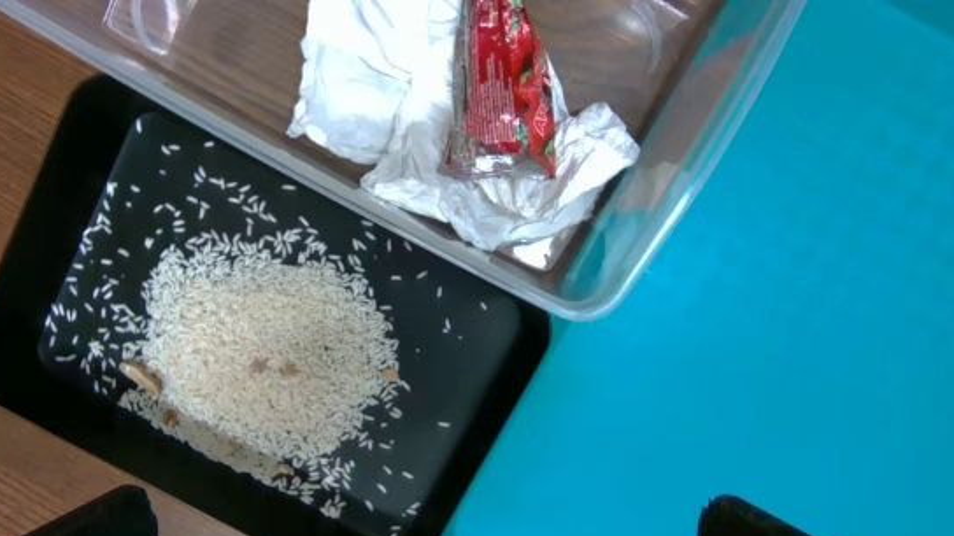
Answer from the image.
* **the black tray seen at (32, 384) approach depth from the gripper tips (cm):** 20.6
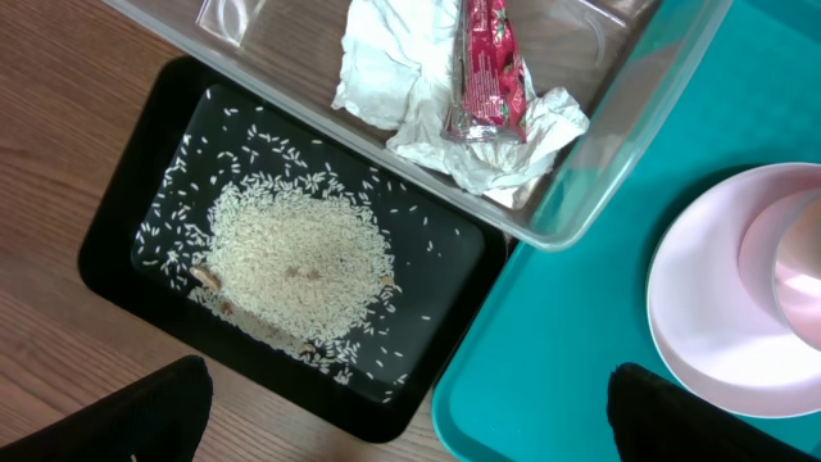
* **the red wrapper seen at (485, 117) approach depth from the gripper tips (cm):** 19.2
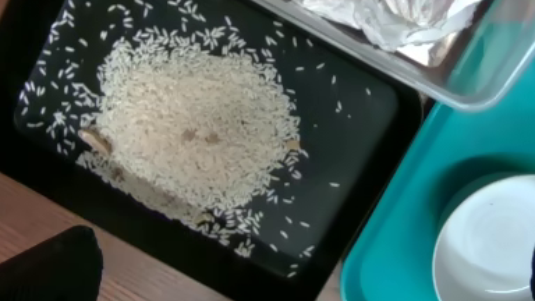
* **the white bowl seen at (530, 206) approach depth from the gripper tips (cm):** 18.3
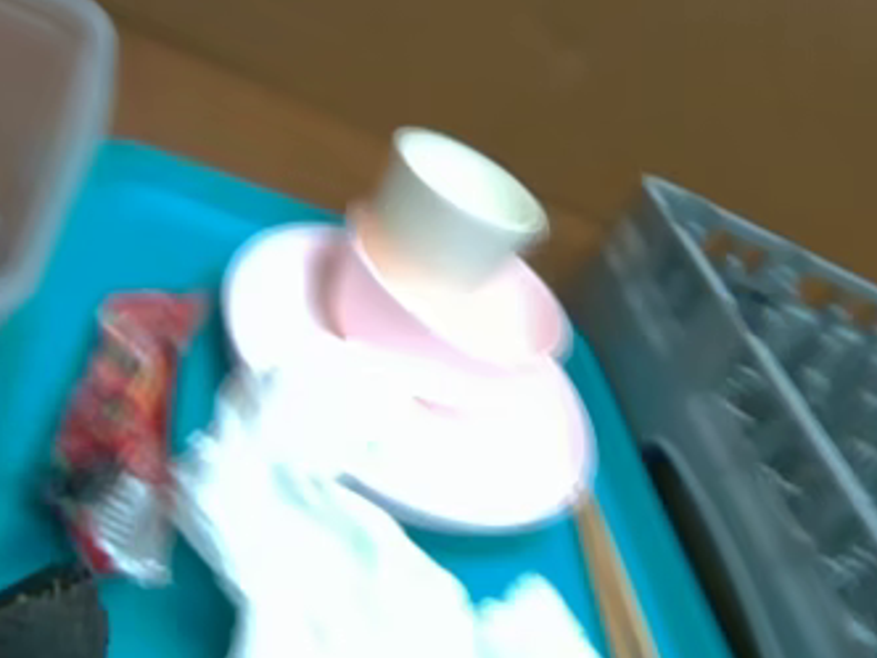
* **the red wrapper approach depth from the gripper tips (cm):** 13.5
